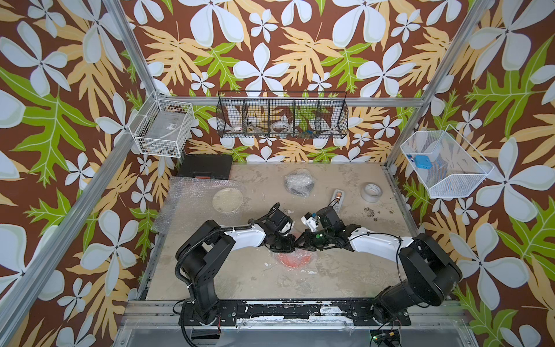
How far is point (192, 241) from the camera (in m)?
0.504
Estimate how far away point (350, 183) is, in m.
1.141
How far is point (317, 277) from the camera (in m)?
0.843
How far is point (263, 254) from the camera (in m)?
0.899
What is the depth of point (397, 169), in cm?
119.9
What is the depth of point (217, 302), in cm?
65.7
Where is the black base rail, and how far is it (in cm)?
(274, 312), 76.5 cm
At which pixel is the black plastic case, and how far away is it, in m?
(211, 166), 1.210 m
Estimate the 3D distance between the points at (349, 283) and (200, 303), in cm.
55.4
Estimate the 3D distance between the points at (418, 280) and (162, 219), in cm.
98.6
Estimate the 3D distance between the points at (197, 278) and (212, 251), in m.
0.062
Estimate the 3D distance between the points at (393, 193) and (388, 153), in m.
0.243
